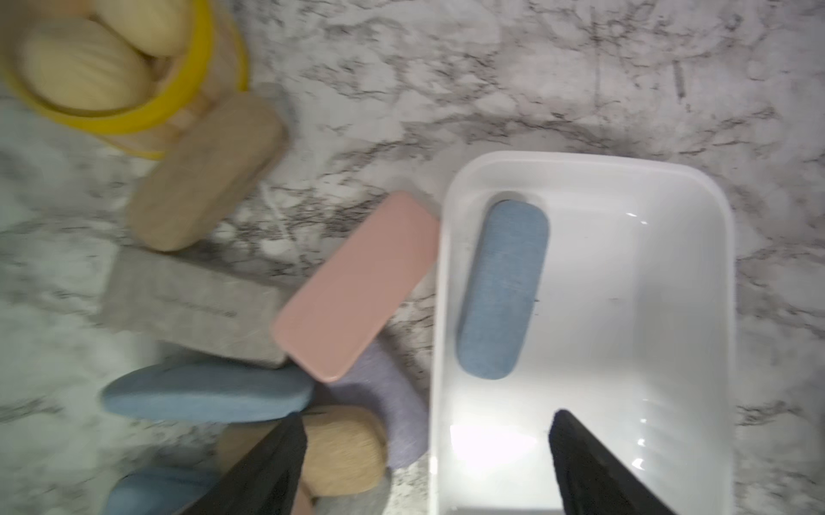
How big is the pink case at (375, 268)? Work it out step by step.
Physical span ≈ 15.4 cm
Opposite edges: (295, 361), (426, 211)
Span in the image = √((426 − 295)² + (361 − 211)²) = 199 px
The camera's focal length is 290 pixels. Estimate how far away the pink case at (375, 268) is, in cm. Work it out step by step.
Depth = focal length × physical span / span in the image = 290 × 15.4 / 199 = 22.4 cm
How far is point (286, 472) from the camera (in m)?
0.083
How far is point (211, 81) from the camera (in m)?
0.245
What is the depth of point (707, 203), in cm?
23.4
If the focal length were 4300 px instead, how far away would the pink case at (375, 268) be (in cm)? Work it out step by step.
Depth = focal length × physical span / span in the image = 4300 × 15.4 / 199 = 332.8 cm
